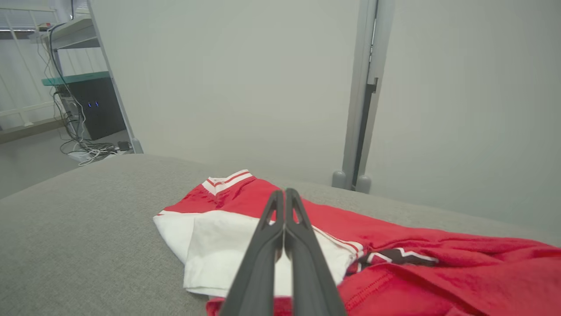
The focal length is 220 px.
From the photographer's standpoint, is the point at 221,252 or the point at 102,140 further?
the point at 102,140

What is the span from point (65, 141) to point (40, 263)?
6.227ft

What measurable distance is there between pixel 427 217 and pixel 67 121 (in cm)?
207.2

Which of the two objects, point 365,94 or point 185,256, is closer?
point 185,256

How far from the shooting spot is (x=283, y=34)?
54.7 centimetres

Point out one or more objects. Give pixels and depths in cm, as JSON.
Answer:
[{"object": "garment", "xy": [350, 228], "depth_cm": 22.2}]

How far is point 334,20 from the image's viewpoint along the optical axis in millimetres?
491

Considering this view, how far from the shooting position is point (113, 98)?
161.5 cm

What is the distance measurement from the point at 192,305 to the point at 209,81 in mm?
682

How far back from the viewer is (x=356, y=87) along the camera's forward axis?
53.8 centimetres

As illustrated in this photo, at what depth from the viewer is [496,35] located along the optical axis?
38.5 centimetres

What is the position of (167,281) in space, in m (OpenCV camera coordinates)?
(-0.102, 0.096, 0.194)

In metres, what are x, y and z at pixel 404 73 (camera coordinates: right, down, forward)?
(0.280, -0.229, 0.481)

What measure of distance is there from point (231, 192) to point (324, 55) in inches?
17.52

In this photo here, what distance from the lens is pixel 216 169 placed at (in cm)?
43.0

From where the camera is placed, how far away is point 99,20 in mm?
758

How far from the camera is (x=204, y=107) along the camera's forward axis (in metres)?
0.753
